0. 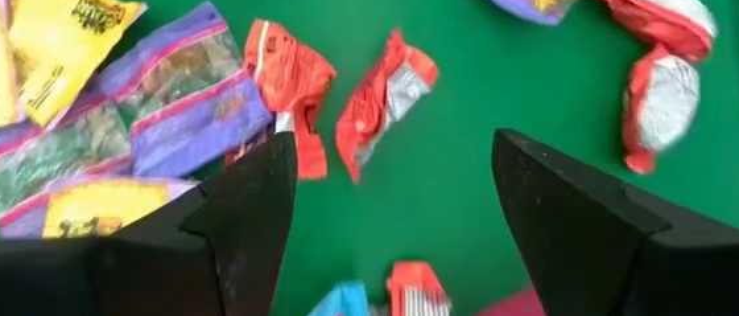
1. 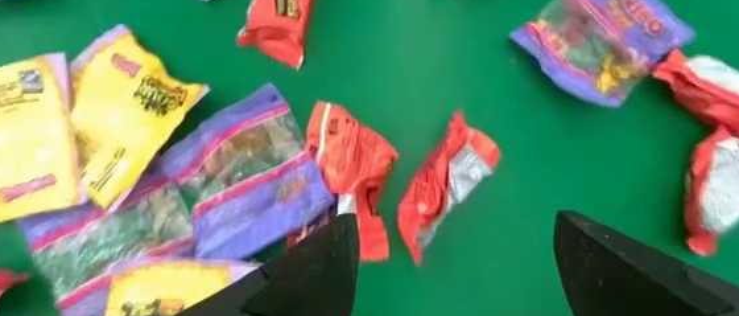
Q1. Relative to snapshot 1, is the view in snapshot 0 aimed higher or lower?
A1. lower

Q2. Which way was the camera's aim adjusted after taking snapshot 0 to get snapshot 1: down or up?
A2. up

